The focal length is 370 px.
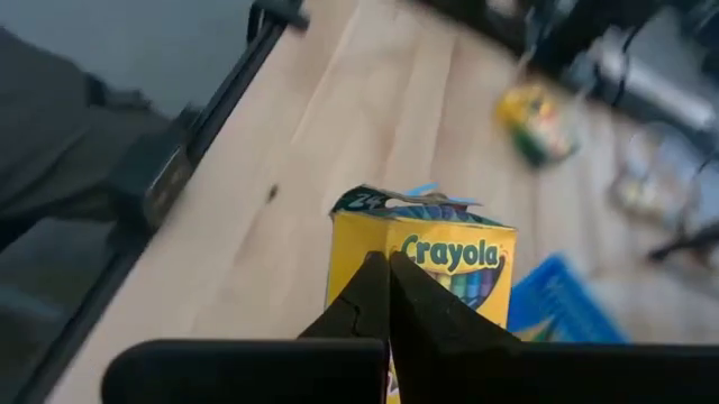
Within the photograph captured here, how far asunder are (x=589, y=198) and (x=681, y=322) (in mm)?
165

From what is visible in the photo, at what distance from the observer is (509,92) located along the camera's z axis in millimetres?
444

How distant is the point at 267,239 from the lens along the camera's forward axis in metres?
0.281

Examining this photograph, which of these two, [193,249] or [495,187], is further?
[495,187]

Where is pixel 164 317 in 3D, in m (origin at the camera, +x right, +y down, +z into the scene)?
(-0.124, 0.073, 0.233)

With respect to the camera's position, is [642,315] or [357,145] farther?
[642,315]

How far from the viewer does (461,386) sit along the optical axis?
49 mm

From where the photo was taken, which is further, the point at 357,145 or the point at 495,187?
the point at 495,187

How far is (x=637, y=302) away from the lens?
393mm

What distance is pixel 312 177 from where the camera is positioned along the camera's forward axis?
1.051ft

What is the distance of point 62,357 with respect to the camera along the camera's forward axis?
0.680 feet

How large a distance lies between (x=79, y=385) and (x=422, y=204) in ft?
0.721

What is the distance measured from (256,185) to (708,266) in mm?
574

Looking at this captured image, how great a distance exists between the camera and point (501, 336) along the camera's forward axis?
0.060 metres

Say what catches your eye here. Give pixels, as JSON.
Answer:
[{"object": "box", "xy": [421, 264]}]

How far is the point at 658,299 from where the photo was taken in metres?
0.407

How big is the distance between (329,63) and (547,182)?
0.289 metres

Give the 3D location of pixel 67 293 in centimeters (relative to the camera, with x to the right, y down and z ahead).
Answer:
(-17.8, 5.5, 22.3)
